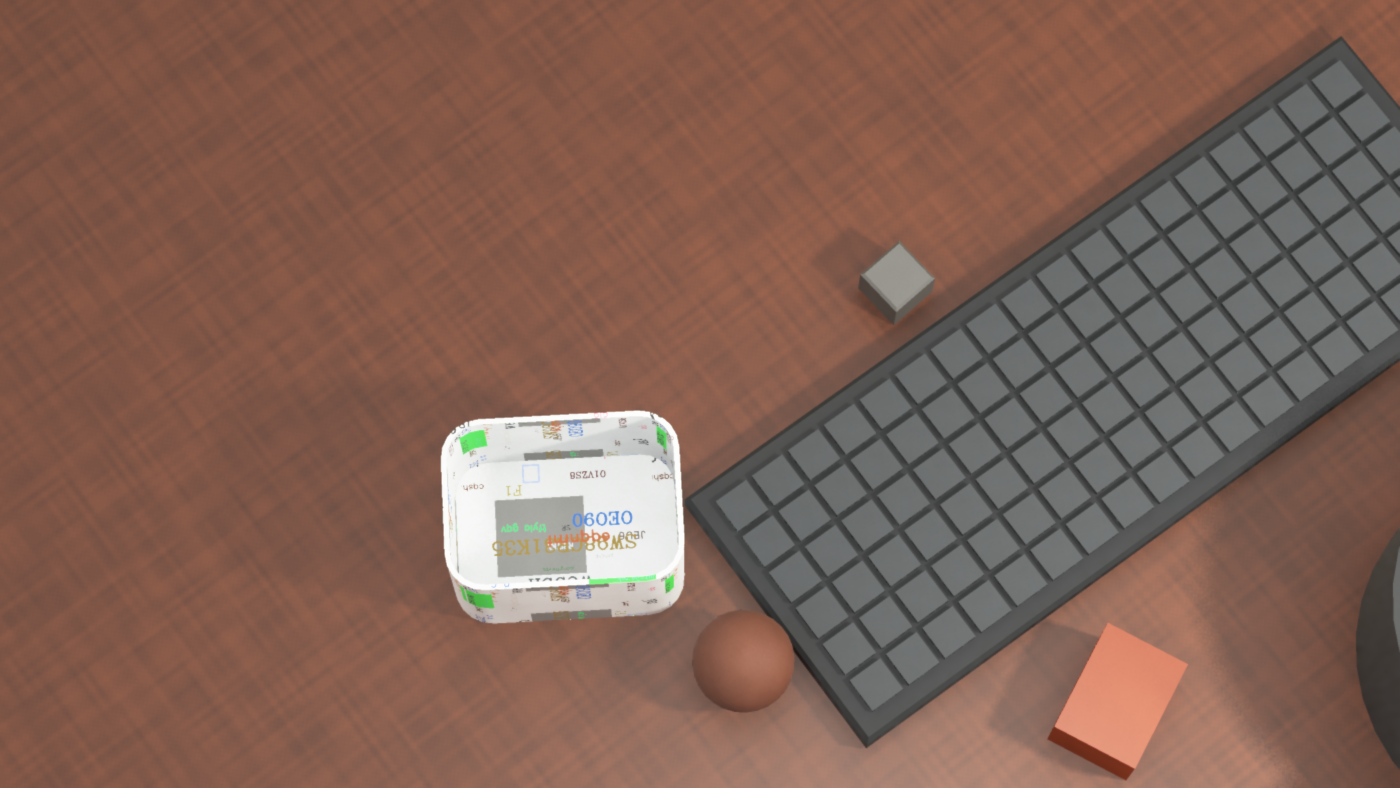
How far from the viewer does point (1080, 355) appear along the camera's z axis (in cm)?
151.9

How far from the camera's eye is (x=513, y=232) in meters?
1.55

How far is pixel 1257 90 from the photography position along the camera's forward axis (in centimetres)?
157.0

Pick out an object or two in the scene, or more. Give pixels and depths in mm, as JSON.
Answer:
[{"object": "ball", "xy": [743, 661], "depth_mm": 1458}, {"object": "bin", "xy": [563, 516], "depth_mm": 1514}]

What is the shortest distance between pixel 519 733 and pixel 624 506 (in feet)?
0.35

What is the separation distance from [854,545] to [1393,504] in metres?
0.23

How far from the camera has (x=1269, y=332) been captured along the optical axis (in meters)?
1.52

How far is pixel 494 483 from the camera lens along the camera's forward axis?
151.8cm

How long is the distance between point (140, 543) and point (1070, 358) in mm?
405

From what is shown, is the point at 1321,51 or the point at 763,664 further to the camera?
the point at 1321,51

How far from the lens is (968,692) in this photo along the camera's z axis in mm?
1498

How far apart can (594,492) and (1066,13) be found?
0.995 feet

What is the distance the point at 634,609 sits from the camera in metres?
1.49

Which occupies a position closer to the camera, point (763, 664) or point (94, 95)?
point (763, 664)

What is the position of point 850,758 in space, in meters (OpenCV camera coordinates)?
(0.063, 0.153, 1.490)

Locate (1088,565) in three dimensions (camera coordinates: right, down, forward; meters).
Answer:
(0.164, 0.072, 1.498)

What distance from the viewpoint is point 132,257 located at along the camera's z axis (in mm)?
1547
